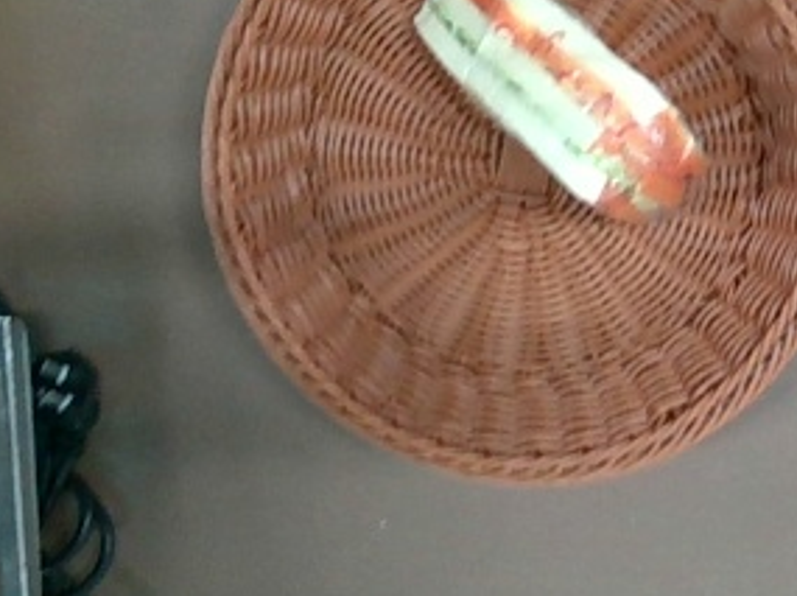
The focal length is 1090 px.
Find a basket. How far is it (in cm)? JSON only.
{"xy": [325, 284], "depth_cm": 53.4}
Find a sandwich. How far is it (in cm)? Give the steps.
Location: (552, 76)
Edge pixels: (510, 136), (598, 38)
Size in the image = √((598 - 510)² + (136 - 38)²) = 132 px
True size ≈ 5.1 cm
Distance = focal length × true size / size in the image = 1090 × 5.1 / 132 = 42.1 cm
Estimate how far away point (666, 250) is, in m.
0.529
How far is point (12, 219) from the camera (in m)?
0.565
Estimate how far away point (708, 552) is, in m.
0.575
